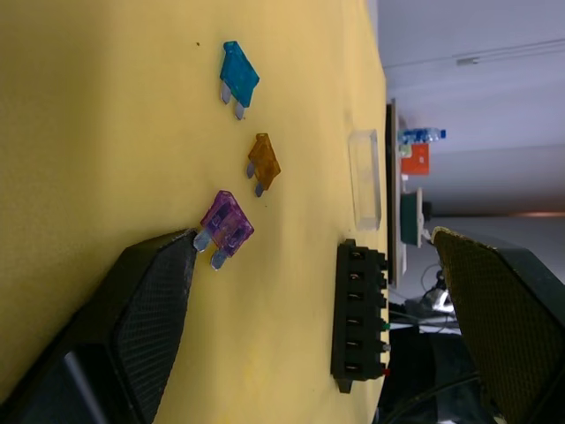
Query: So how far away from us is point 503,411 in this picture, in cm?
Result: Point 503,411 sits about 6.8 cm away.
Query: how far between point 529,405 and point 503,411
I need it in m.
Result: About 0.007 m.
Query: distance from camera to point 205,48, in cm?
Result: Estimated at 10.6 cm.
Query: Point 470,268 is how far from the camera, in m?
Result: Somewhere near 0.081 m.
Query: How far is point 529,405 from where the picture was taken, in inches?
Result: The camera is 2.4 in from point 529,405.
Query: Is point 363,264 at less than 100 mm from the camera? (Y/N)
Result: N
